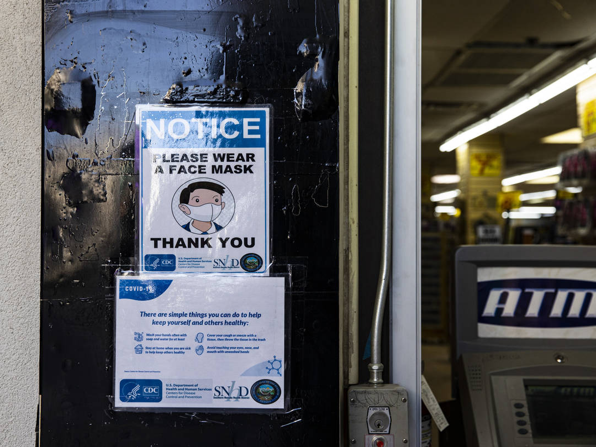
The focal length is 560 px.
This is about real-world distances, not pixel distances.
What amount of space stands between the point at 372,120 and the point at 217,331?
0.61m

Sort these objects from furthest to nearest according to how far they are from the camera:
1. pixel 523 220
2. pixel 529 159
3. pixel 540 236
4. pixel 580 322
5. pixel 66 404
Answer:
1. pixel 529 159
2. pixel 523 220
3. pixel 540 236
4. pixel 580 322
5. pixel 66 404

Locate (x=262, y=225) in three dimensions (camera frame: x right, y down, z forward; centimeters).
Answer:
(-8, 0, 125)

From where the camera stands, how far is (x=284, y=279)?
1.25 meters

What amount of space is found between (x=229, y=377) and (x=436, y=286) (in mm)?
6648

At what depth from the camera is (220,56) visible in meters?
1.26

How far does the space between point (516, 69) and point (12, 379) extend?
732cm

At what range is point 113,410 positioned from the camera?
1246 millimetres

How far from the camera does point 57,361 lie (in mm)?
1245

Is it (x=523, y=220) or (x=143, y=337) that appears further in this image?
(x=523, y=220)

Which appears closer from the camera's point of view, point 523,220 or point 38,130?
point 38,130

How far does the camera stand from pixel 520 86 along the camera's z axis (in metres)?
8.13

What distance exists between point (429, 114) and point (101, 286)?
9353 mm

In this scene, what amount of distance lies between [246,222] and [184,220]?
141mm

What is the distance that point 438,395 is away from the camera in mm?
5561

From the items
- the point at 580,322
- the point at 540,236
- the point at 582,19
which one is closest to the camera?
the point at 580,322

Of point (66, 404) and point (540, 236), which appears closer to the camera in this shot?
point (66, 404)

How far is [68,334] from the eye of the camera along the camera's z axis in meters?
1.25

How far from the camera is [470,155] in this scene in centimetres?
1191

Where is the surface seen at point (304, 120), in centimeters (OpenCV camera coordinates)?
(1, -23, 126)

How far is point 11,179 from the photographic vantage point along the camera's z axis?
1332 mm

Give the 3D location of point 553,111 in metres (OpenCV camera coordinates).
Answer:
(4.21, -1.85, 9.22)

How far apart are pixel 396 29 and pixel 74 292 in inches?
38.2
